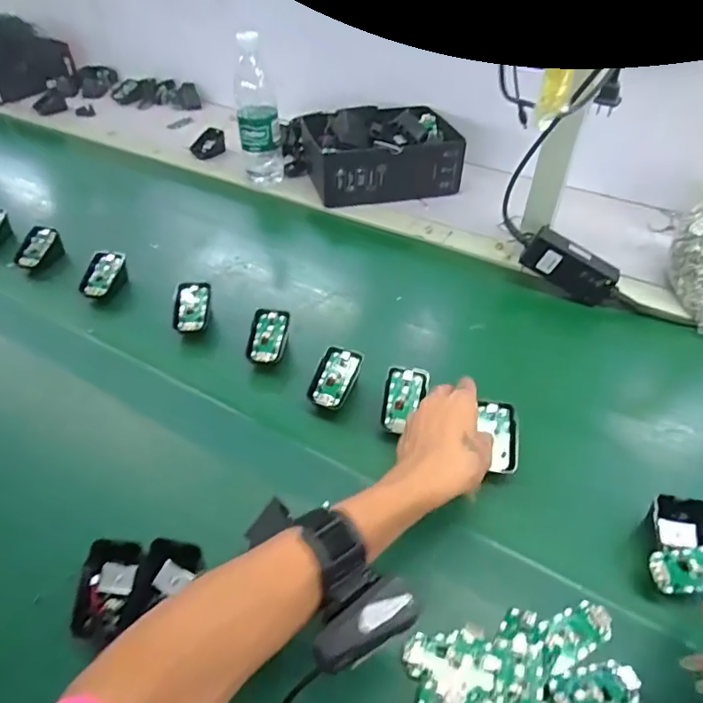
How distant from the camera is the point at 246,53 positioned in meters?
0.767

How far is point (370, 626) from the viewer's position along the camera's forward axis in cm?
30.5

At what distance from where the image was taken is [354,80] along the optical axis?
3.799 ft

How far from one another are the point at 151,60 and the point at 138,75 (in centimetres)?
5.7

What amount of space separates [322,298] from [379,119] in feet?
1.369

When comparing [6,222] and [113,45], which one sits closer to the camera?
[6,222]

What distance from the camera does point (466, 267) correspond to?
2.795 feet

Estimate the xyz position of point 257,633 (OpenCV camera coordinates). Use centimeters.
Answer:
(-5.2, 15.7, 28.3)

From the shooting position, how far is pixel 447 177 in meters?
0.849

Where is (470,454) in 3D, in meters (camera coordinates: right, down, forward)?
(0.092, 0.080, 0.393)

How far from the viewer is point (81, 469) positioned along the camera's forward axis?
26.82 inches

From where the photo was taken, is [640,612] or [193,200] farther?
[193,200]

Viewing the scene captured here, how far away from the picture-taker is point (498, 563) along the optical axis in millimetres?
661

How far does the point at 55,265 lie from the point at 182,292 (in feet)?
0.830

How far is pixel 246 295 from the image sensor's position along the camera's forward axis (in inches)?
28.28

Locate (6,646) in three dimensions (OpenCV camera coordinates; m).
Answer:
(-0.410, 0.351, 0.603)

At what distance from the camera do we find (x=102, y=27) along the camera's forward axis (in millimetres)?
1316

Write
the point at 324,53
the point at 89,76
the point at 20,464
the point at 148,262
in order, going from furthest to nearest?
1. the point at 89,76
2. the point at 324,53
3. the point at 148,262
4. the point at 20,464

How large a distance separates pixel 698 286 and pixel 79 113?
127.5cm

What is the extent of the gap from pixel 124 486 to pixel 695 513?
0.701 m

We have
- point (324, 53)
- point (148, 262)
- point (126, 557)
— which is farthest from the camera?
point (324, 53)

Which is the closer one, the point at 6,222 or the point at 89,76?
the point at 6,222

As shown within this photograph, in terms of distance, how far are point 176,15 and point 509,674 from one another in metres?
1.338
